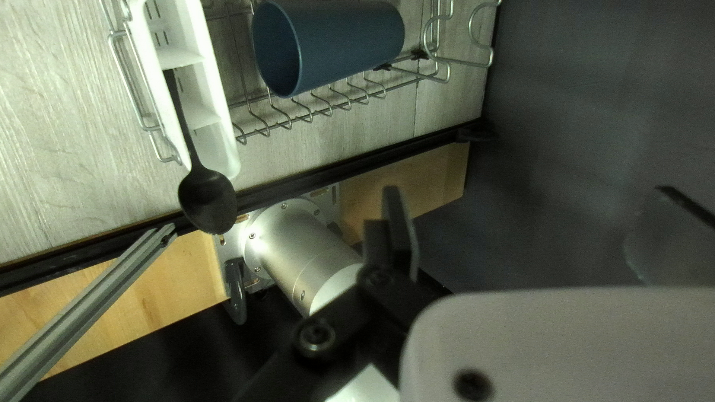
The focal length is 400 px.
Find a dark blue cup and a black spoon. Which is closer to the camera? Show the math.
Dark blue cup: at (329, 42), depth: about 37.5 cm
Black spoon: at (203, 195), depth: about 30.1 cm
Comparison: 30.1 < 37.5
Closer to the camera: black spoon
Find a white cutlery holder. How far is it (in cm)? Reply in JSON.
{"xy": [190, 84], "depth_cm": 34.7}
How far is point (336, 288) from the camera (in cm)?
42.1
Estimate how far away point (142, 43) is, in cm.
29.4
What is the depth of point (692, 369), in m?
0.069
